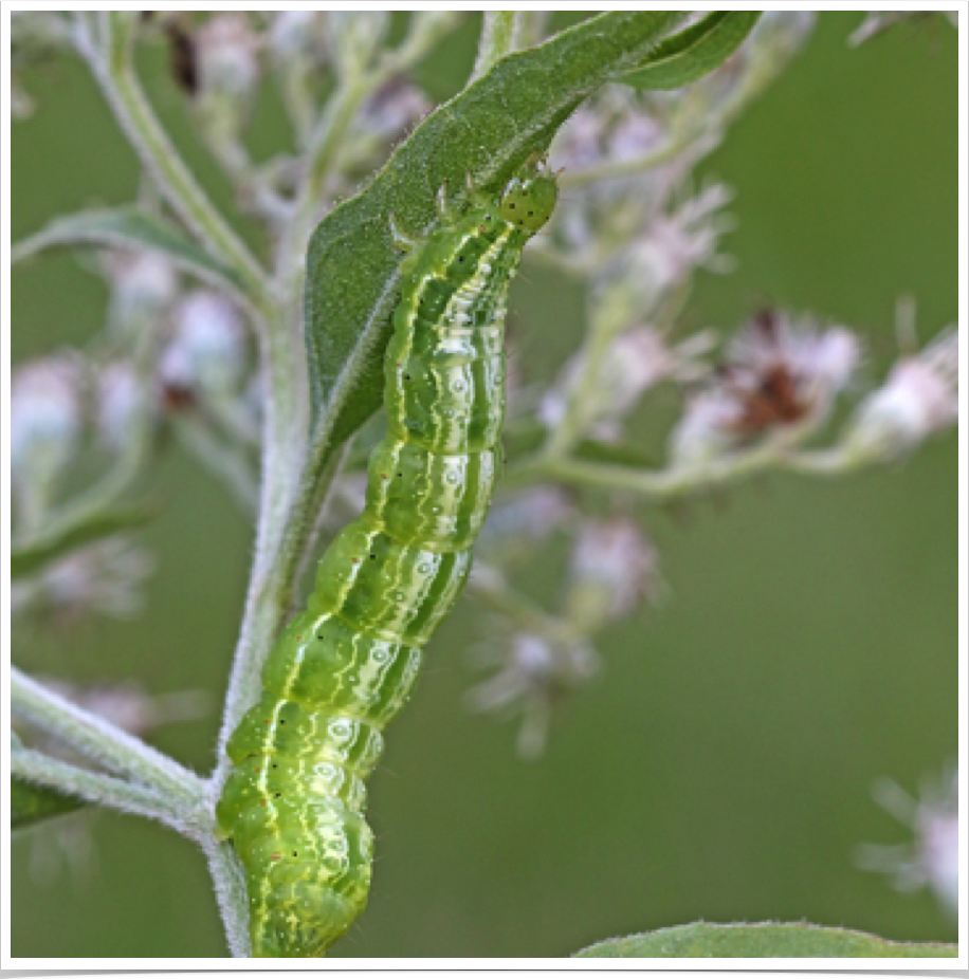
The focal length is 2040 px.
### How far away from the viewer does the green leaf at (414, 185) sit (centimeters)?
6.3 cm.

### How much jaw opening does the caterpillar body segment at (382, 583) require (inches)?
0.2 in.

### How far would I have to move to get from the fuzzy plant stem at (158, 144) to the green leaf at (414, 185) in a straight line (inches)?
0.8 in.

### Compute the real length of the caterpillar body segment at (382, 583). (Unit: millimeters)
28 mm.

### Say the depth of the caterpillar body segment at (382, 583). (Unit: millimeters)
69 mm.

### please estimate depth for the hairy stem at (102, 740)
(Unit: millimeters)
70 mm.

